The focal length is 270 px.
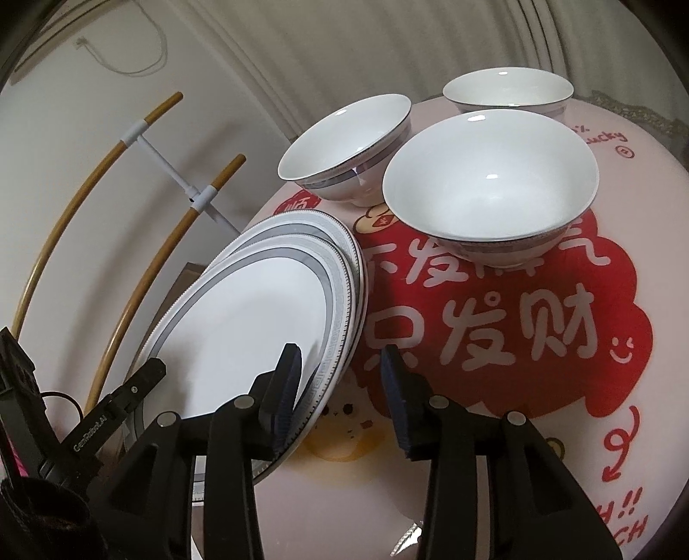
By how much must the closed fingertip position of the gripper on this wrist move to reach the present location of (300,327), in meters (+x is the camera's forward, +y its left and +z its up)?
(0.025, 0.025, 0.010)

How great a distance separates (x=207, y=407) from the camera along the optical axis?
0.487 feet

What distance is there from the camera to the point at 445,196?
0.510 feet

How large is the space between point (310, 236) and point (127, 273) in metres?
1.339

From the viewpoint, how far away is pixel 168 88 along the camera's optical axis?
94.4 centimetres

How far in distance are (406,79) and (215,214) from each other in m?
1.058

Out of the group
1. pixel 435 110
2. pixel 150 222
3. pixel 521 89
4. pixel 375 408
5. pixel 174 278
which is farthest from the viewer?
pixel 174 278

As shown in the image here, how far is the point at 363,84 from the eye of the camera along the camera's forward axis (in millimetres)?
967

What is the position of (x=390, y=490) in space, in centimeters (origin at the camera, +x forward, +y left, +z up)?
(9.9, -2.4, -10.2)

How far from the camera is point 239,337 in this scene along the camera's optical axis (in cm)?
17.7

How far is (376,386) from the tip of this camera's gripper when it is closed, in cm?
2.8

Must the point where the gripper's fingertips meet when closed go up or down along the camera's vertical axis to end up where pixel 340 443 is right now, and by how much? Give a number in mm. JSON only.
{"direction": "down", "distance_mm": 52}

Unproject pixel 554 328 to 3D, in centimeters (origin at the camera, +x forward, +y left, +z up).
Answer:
(10.1, -10.8, -2.3)

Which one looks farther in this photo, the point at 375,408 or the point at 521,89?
the point at 521,89

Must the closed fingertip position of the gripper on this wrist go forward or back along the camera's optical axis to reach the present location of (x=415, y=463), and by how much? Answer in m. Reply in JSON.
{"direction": "back", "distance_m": 0.027}

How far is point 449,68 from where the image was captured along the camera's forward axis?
72.1cm

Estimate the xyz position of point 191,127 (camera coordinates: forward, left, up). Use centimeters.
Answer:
(112.2, 83.5, 86.5)

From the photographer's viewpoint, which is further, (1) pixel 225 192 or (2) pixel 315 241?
(1) pixel 225 192

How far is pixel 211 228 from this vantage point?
1.347 m

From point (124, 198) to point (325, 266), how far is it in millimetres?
1368

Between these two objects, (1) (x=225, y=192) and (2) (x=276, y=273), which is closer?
(2) (x=276, y=273)

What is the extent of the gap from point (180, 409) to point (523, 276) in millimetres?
244

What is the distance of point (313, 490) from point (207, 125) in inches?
65.18

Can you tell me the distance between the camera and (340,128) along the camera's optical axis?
239 millimetres

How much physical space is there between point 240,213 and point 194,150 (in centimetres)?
48.7

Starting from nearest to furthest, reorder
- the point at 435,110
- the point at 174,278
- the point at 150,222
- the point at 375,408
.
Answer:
1. the point at 375,408
2. the point at 435,110
3. the point at 150,222
4. the point at 174,278

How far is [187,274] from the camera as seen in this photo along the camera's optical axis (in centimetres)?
116.5
